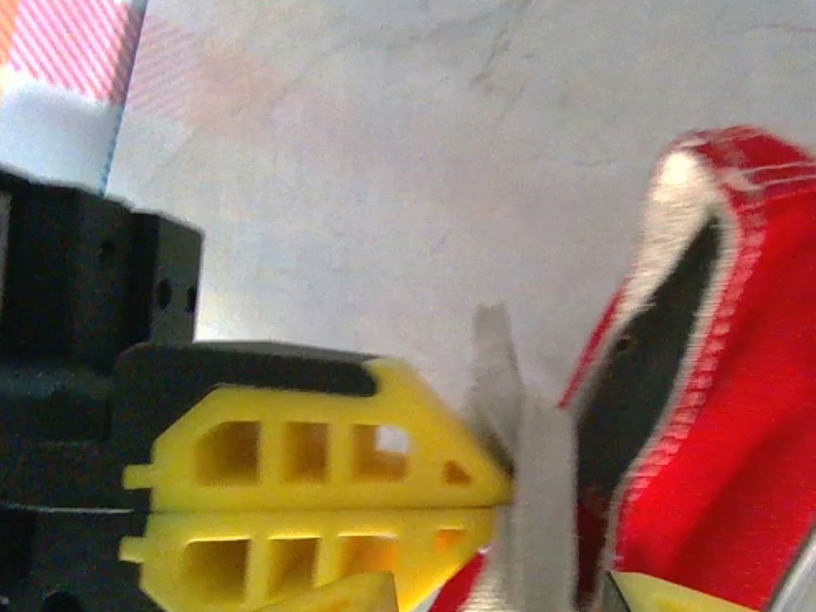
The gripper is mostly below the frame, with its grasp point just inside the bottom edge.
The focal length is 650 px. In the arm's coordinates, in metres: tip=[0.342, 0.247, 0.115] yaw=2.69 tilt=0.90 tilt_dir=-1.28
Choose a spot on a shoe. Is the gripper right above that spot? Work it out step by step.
Shoe: pixel (760, 363)
Where the gripper would land: (694, 554)
Gap right in the picture ≈ 0.022 m
Gap up in the picture ≈ 0.039 m
Picture right, in the arm's axes = (cos(yaw), sin(yaw)) = (cos(2.69), sin(2.69)) = (-0.900, 0.436)
Picture up, in the arm's axes = (-sin(yaw), cos(yaw)) = (-0.436, -0.900)
Move = gap right * picture right + gap up * picture up = 0.022 * (-0.900, 0.436) + 0.039 * (-0.436, -0.900) = (-0.037, -0.026) m
Goal = tip + move = (0.342, 0.247) + (-0.037, -0.026) = (0.305, 0.221) m
Length of the move = sqrt((-0.037)^2 + (-0.026)^2) = 0.045 m
Lined up (within 0.02 m)? 0.045 >= 0.02, so no
